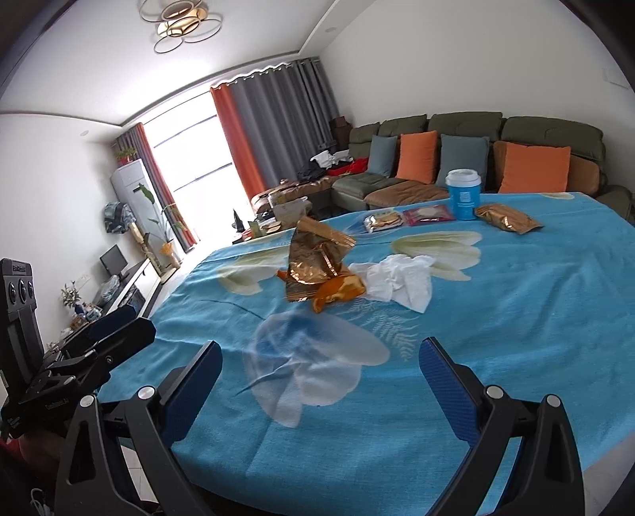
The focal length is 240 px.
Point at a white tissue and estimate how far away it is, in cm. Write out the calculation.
Pixel: (400, 278)
Edges: (388, 301), (392, 254)
Size in pixels = sqrt((392 - 388)**2 + (301 - 254)**2) = 47 px
Physical size ~ 4.7 cm
Distance = focal length * physical size / size in pixels = 240 * 4.7 / 47 = 24.0 cm
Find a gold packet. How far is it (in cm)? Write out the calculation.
Pixel: (318, 249)
Edges: (313, 296), (326, 224)
Size in pixels = sqrt((326 - 313)**2 + (296 - 224)**2) = 73 px
Physical size ~ 8.2 cm
Distance = focal length * physical size / size in pixels = 240 * 8.2 / 73 = 27.0 cm
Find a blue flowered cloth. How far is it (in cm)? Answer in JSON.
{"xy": [320, 416], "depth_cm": 15.9}
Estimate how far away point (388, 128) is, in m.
2.029
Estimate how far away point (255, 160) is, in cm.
329.2
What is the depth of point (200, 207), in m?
3.530
